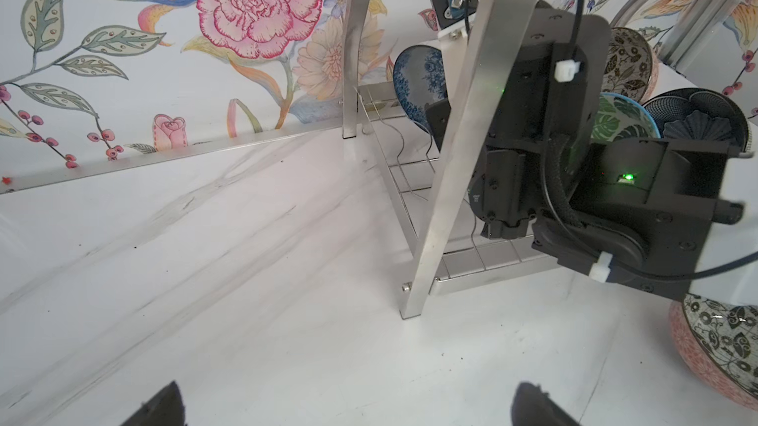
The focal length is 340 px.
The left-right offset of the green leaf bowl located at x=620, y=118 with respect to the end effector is 0.28 m right.
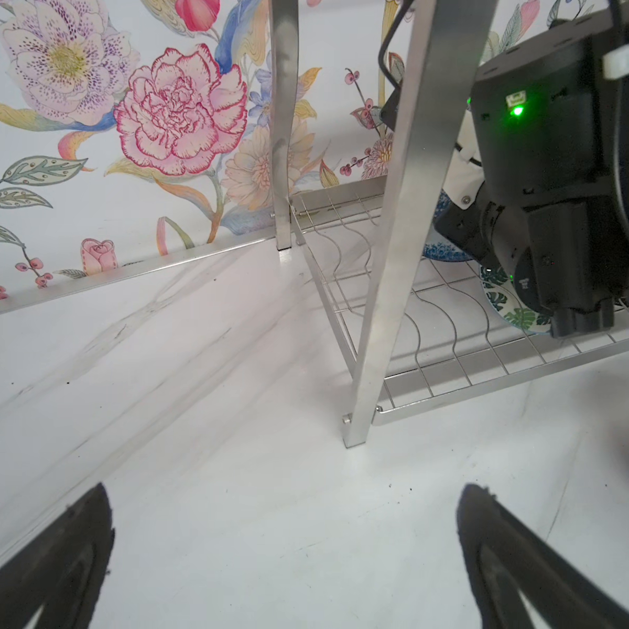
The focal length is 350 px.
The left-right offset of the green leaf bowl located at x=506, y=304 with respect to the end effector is 0.24 m right.
